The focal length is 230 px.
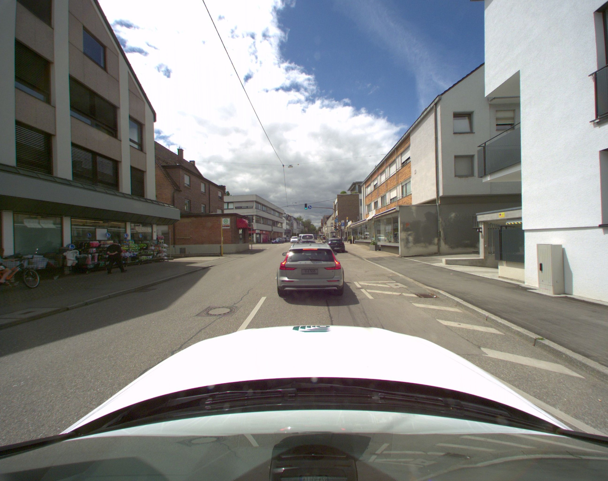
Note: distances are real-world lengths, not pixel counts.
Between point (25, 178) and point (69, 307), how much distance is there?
5586 millimetres

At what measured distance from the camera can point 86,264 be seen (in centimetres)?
1005

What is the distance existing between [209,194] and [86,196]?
23.9 metres

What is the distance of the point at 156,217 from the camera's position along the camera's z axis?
14.4m

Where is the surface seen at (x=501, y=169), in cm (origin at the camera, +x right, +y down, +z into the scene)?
(637, -225, 752)

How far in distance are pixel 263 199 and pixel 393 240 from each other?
50.3m

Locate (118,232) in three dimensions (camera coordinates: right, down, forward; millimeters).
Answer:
(-11163, -394, 13383)

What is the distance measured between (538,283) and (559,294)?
46 centimetres

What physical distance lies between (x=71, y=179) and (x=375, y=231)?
856 inches

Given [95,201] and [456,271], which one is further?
[95,201]

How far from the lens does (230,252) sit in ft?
80.1

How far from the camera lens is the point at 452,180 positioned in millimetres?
14536

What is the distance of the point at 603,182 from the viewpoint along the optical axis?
15.9 feet

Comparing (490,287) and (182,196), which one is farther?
(182,196)

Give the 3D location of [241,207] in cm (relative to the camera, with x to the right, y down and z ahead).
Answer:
(-1831, -848, 6196)

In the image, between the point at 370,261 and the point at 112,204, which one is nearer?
the point at 112,204

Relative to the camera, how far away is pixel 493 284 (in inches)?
268

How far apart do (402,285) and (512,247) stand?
3502 millimetres

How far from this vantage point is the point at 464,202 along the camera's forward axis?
15.1m

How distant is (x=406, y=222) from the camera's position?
49.7ft

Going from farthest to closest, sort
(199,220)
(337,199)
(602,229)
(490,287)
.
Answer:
(337,199) > (199,220) > (490,287) > (602,229)

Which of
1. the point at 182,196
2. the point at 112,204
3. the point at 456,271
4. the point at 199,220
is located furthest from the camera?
the point at 182,196

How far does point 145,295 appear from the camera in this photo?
23.6 feet
